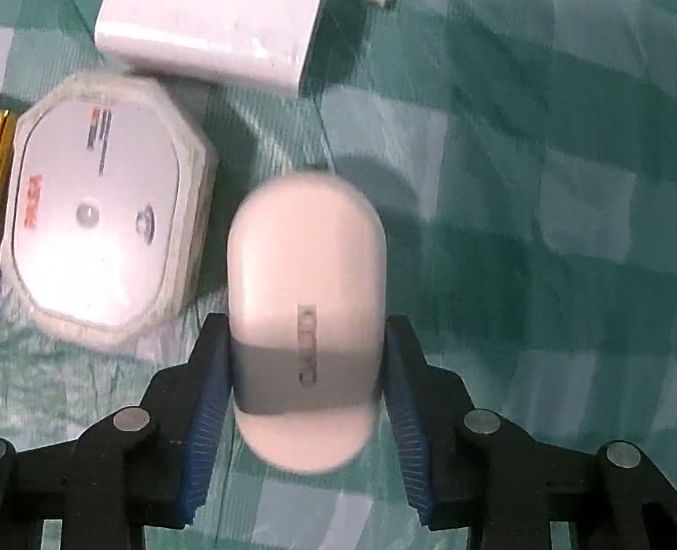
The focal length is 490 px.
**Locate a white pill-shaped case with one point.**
column 305, row 297

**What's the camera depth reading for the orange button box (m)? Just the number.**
Not in frame

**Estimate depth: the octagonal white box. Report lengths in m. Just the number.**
0.104

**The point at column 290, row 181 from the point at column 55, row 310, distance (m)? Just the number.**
0.069

